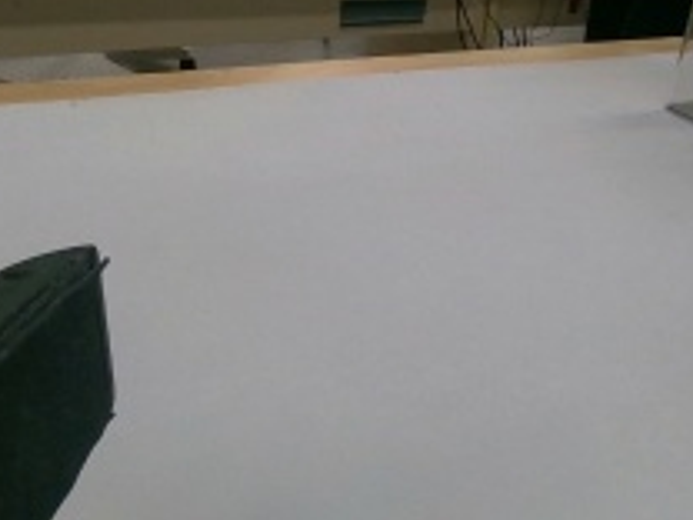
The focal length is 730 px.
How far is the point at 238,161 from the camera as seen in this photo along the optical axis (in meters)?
0.36

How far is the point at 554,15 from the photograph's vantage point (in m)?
1.78

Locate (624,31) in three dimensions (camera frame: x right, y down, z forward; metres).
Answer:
(0.589, -0.483, 1.493)

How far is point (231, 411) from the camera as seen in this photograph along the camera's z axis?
216 millimetres

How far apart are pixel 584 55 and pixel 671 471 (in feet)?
1.49

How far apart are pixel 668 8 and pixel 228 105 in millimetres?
1274

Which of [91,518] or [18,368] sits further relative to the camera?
[91,518]

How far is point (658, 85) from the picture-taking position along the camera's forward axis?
0.51 meters

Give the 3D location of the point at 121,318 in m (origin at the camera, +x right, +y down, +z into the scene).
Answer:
(-0.077, 0.020, 0.250)

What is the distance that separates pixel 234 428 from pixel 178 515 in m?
0.03

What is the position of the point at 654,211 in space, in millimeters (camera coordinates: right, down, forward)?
(148, -23, 341)

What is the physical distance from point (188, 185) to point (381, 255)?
0.10m

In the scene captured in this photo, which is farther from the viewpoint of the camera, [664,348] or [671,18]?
[671,18]

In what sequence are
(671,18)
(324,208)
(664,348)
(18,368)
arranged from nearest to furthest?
(18,368)
(664,348)
(324,208)
(671,18)

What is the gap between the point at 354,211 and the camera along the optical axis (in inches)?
12.76

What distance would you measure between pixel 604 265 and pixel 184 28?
1330 millimetres

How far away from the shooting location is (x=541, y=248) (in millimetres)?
305

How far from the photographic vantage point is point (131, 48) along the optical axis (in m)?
1.45

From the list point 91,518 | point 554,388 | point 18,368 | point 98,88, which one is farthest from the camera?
point 98,88

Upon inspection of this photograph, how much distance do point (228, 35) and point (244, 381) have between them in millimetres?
1389

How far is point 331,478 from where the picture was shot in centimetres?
19.7

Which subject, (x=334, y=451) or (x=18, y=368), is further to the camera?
(x=334, y=451)

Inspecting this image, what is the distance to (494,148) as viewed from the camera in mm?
395
